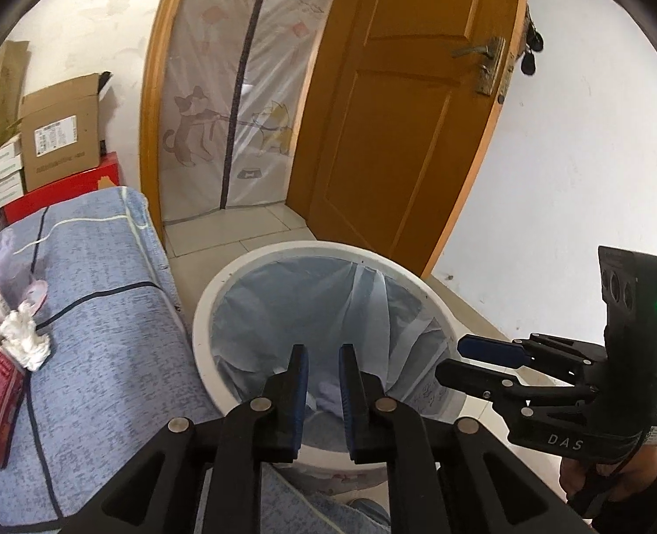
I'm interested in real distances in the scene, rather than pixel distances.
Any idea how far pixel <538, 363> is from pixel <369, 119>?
roughly 95.5 centimetres
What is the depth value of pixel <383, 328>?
roughly 31.9 centimetres
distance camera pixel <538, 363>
roughly 14.4 centimetres
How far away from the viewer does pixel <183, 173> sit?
roughly 108.8 centimetres
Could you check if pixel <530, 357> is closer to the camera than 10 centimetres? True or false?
false
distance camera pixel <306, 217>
roughly 144.2 centimetres
